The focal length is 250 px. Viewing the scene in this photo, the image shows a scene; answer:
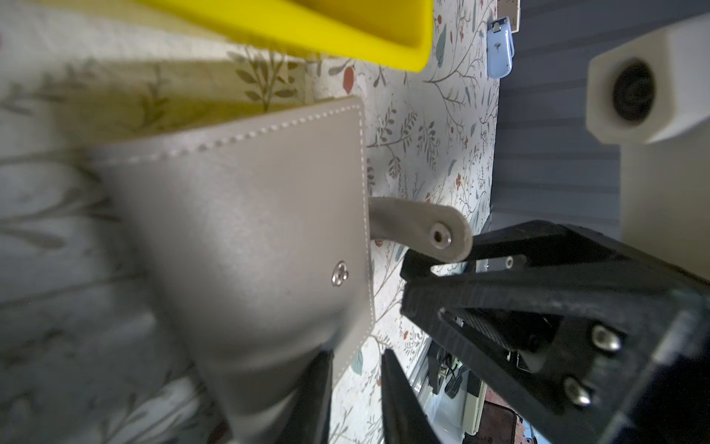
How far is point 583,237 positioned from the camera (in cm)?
11.2

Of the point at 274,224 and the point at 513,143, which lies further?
the point at 513,143

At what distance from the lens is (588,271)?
0.085 metres

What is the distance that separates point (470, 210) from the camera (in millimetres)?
362

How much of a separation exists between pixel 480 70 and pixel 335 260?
1.092 ft

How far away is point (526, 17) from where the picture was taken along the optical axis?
0.428 meters

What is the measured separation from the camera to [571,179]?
1.528 feet

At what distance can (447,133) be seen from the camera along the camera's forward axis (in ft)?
0.768

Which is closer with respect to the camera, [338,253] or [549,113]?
[338,253]

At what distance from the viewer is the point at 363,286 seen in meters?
0.109

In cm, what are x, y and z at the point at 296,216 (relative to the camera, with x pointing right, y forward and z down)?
(-1.6, 7.0, -0.2)

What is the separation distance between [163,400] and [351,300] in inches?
2.48

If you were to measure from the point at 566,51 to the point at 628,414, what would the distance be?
537 mm

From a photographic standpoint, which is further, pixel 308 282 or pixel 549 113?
pixel 549 113

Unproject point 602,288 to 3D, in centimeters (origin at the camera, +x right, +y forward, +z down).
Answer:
(7.6, 7.7, 1.9)

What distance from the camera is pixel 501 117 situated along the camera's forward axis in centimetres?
49.8

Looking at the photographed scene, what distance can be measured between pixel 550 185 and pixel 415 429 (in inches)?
22.68

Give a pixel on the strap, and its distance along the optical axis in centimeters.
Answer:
(419, 226), 10.1 centimeters
